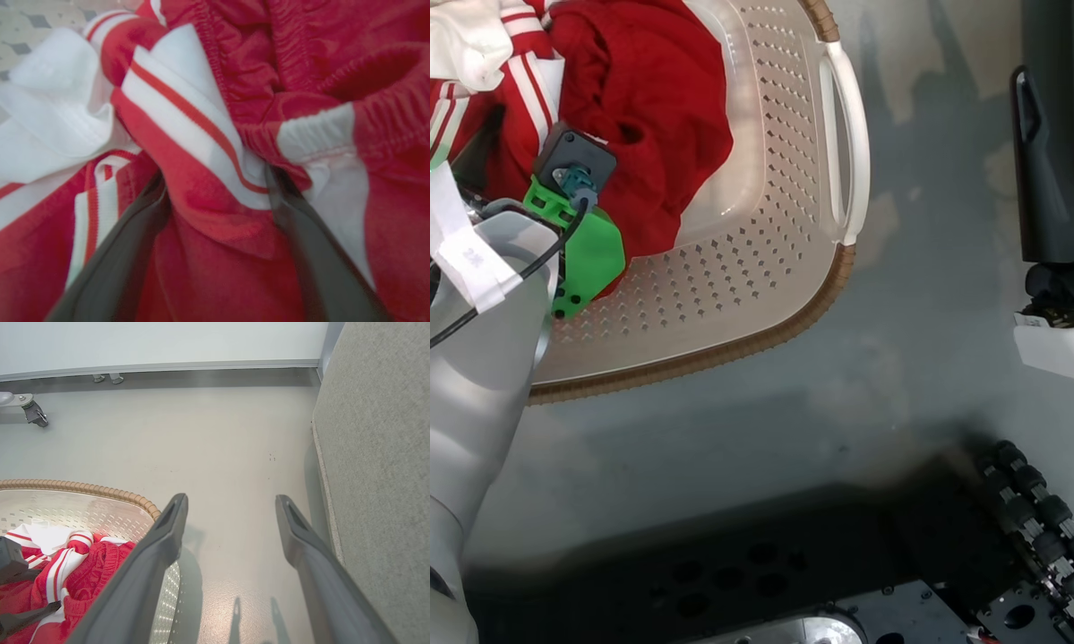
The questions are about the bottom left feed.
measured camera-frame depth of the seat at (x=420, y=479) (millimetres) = 116
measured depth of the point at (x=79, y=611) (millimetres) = 245
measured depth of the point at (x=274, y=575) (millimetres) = 317
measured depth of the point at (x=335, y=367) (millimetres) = 252
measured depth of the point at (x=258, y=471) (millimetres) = 427
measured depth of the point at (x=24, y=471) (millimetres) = 506
